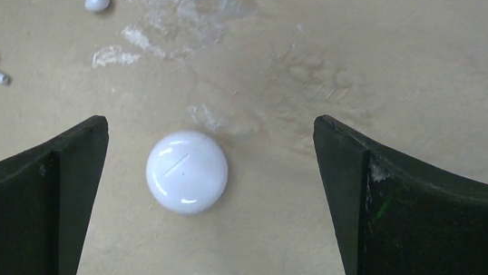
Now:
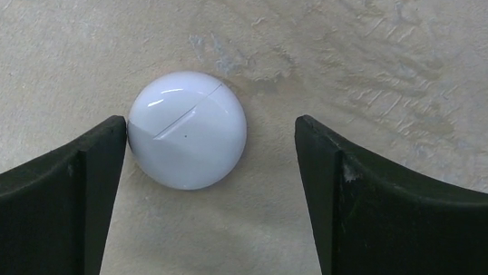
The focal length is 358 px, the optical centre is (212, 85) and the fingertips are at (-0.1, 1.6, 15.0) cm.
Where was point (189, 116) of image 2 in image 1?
[186, 158]
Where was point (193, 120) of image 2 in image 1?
[190, 161]
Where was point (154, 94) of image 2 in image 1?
[163, 146]
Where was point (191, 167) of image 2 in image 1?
[190, 195]
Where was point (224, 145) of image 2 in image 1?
[213, 179]
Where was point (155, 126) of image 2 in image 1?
[164, 167]
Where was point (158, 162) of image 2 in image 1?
[167, 193]
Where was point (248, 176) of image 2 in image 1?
[235, 206]
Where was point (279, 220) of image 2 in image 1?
[261, 240]
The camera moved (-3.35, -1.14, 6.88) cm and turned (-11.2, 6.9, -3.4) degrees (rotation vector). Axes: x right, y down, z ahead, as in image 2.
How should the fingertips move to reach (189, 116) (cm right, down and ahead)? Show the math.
Match in image 1: (186, 158)
Lens distortion: small
Without the rotation = (186, 158) rotated by (11.2, -6.9, 3.4) degrees = (141, 85)
Parallax in x = 141 - 189 = -48 px
Pixels from centre = 141 - 212 = -71 px
Depth = (focal length · move right - pixels from centre · move ahead) / parallax = (358 · (-3.35) - (-71) · 6.88) / (-48) = (-1199.3 - (-488.48)) / (-48) = -710.82 / (-48) = 14.8 cm
Right of the camera = (x - centre x) · depth / focal length = (189 - 212) · 14.8 / 358 = -1.0 cm
Down from the camera = (y - centre y) · depth / focal length = (116 - 85) · 14.8 / 358 = 1.3 cm
From the fingertips = (right, down, depth) - fingertips = (-1.0, 1.3, 14.8) - (-0.1, 1.6, 15.0) = (-0.9, -0.3, -0.2) cm
Would the fingertips close on that exact spot? yes
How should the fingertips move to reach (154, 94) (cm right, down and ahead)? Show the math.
Match in image 1: (163, 146)
Lens distortion: small
Without the rotation = (163, 146) rotated by (11.2, -6.9, 3.4) degrees = (117, 72)
Parallax in x = 117 - 154 = -37 px
Pixels from centre = 117 - 212 = -95 px
Depth = (focal length · move right - pixels from centre · move ahead) / parallax = (358 · (-3.35) - (-95) · 6.88) / (-37) = (-1199.3 - (-653.6)) / (-37) = -545.7 / (-37) = 14.7 cm
Right of the camera = (x - centre x) · depth / focal length = (154 - 212) · 14.7 / 358 = -2.4 cm
Down from the camera = (y - centre y) · depth / focal length = (94 - 85) · 14.7 / 358 = 0.4 cm
From the fingertips = (right, down, depth) - fingertips = (-2.4, 0.4, 14.7) - (-0.1, 1.6, 15.0) = (-2.3, -1.2, -0.3) cm
Would the fingertips close on that exact spot? maybe
